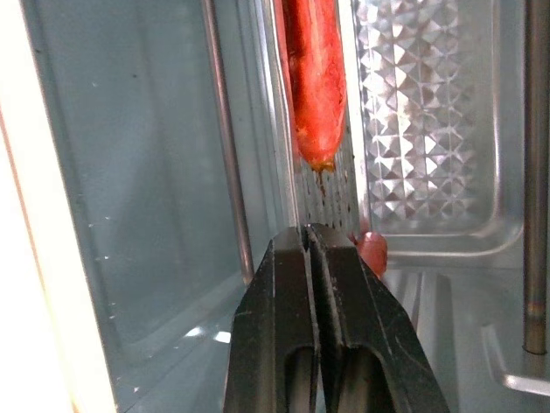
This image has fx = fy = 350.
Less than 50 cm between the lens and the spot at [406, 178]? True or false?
true
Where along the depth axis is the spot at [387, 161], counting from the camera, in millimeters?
About 320 mm.
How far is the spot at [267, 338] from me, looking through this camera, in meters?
Close to 0.060 m.
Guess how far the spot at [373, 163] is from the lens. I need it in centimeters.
The spot at [373, 163] sits about 32.4 cm away.
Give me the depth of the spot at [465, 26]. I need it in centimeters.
26.8 cm.
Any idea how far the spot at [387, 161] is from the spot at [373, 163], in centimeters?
Roughly 1.3 cm in a straight line.
